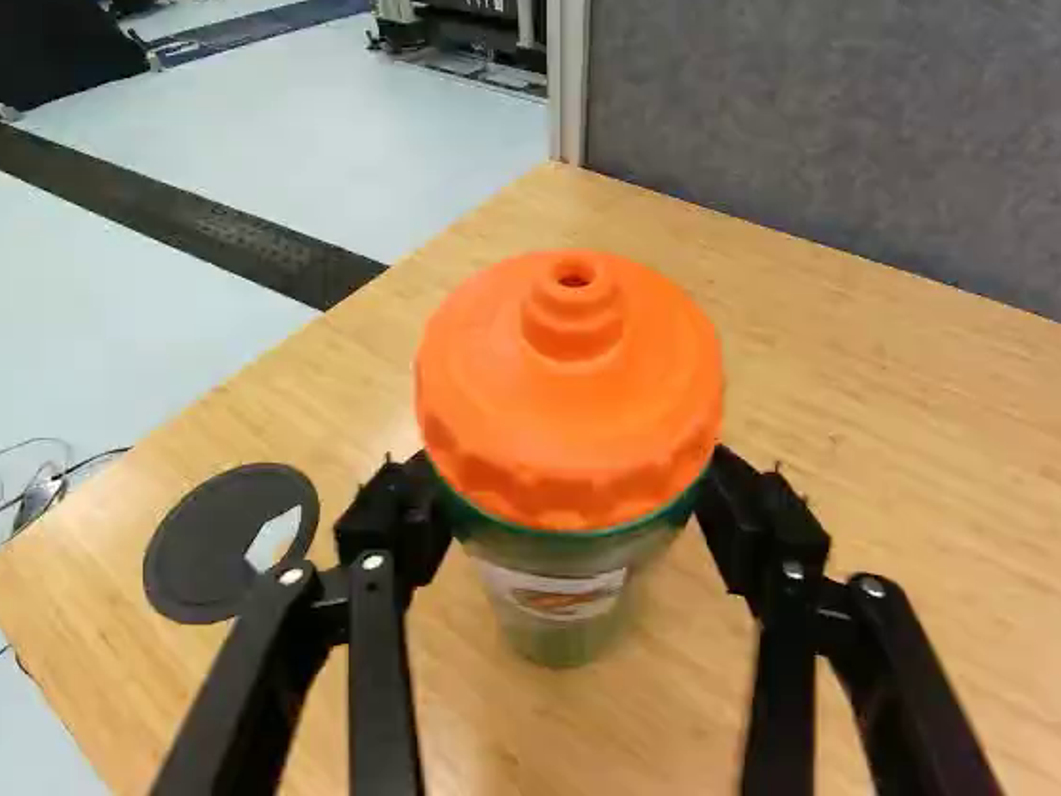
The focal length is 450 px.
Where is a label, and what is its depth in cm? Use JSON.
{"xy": [547, 597], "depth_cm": 13.9}
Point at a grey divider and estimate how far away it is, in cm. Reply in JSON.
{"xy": [915, 77], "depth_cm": 37.1}
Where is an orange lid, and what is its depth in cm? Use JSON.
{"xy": [509, 414], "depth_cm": 11.0}
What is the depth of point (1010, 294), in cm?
43.3
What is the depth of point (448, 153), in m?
2.15
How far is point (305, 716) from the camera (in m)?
0.21
